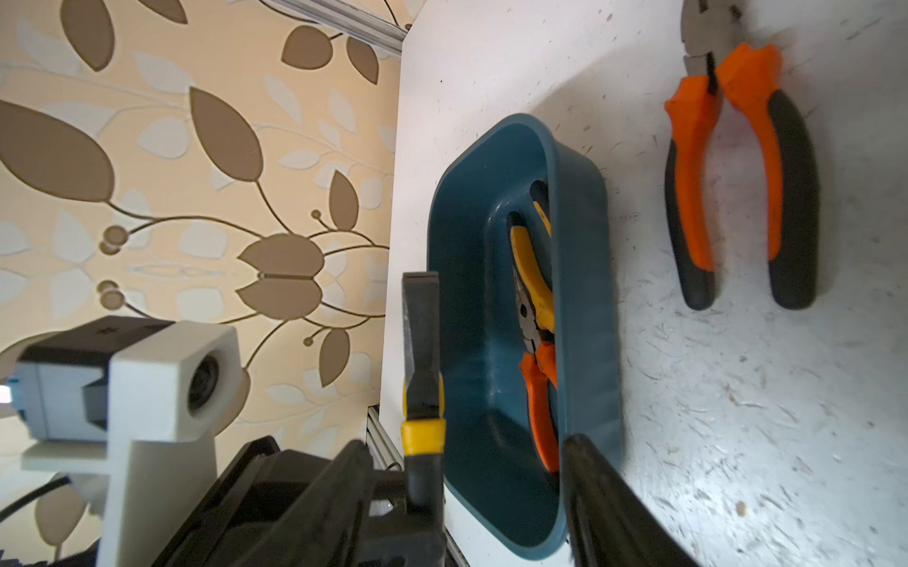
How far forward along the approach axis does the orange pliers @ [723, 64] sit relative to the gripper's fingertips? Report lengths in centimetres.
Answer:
approximately 10.7 centimetres
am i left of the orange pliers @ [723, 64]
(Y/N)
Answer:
Y
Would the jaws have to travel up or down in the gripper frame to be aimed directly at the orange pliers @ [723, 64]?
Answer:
up
